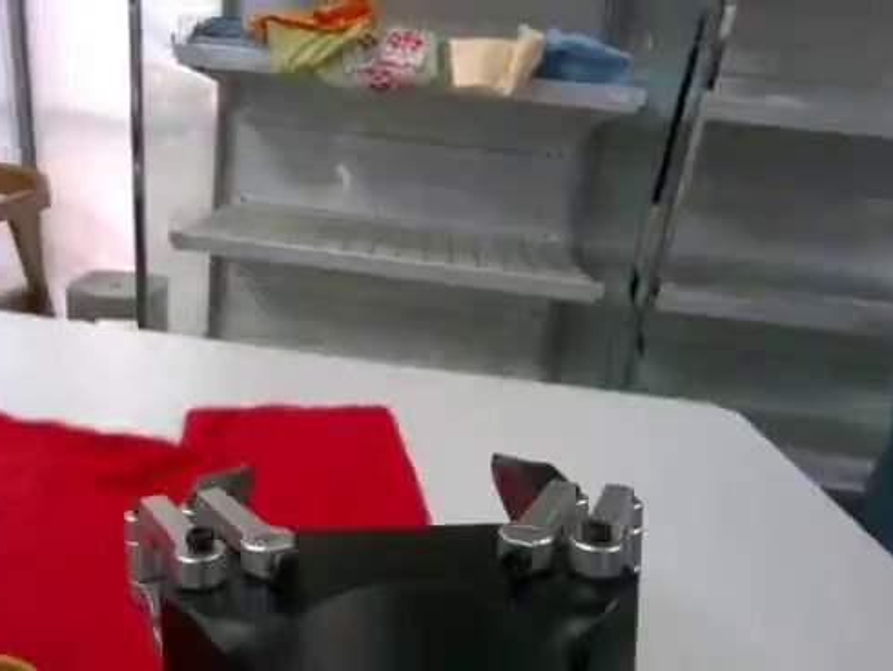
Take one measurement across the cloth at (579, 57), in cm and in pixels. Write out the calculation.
Real size ≈ 15.5 cm
Endpoints: (544, 53), (627, 63)
Apparent size = √((627 − 544)² + (63 − 53)²) = 84 px
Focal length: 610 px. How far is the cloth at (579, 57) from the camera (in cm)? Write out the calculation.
Depth = focal length × real size ÷ apparent size = 610 × 15.5 ÷ 84 = 112.6 cm
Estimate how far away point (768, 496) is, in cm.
41.5
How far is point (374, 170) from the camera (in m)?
1.526
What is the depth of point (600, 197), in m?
1.403
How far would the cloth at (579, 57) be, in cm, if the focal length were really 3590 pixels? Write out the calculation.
Depth = focal length × real size ÷ apparent size = 3590 × 15.5 ÷ 84 = 662.4 cm
